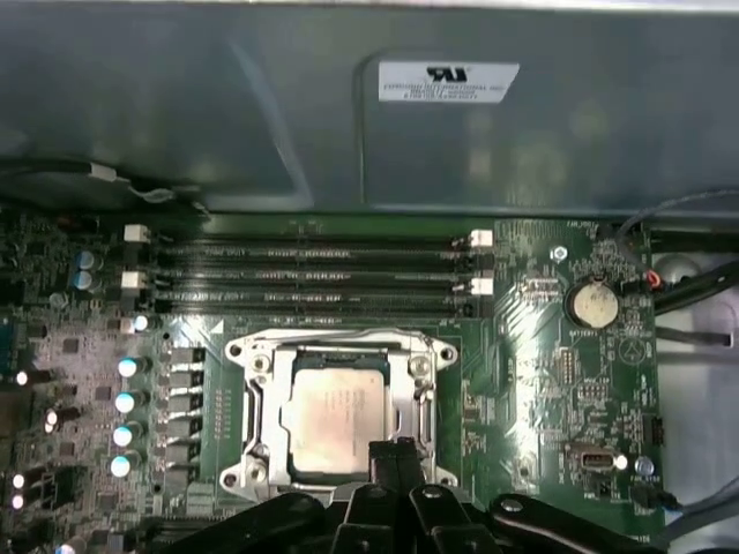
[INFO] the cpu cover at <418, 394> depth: 19.7 cm
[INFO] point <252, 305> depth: 20.4 cm
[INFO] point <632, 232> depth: 20.9 cm
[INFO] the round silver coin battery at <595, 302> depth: 20.3 cm
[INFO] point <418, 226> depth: 21.0 cm
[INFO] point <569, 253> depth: 21.1 cm
